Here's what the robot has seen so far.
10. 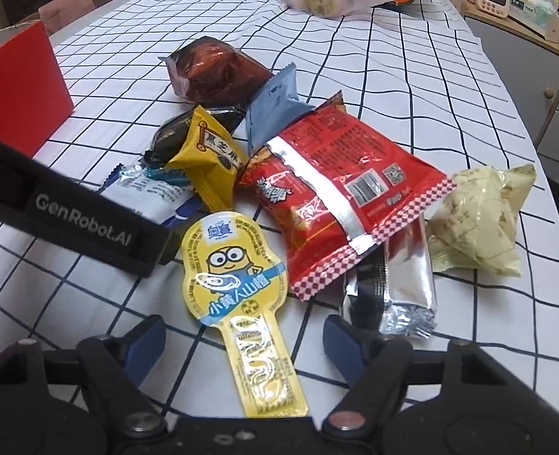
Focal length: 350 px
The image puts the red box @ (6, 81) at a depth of 20.2 centimeters.
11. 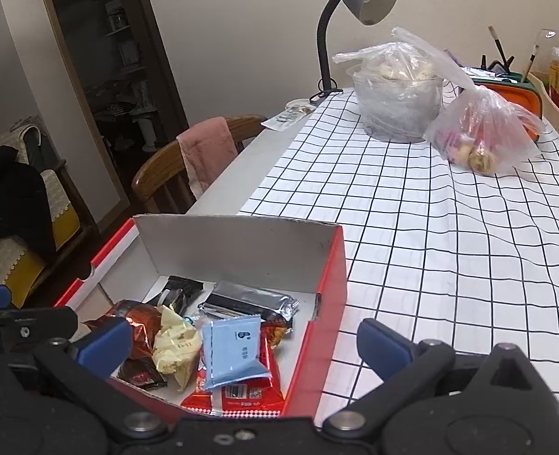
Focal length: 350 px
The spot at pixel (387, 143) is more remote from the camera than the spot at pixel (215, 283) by 26.1 centimeters.
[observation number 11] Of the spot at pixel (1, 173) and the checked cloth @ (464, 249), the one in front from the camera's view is the checked cloth @ (464, 249).
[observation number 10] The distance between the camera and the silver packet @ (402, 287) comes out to 15.8 centimeters.
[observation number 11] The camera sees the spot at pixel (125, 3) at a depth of 216.3 centimeters.
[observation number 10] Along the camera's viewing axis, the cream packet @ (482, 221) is 15.9 centimeters out.
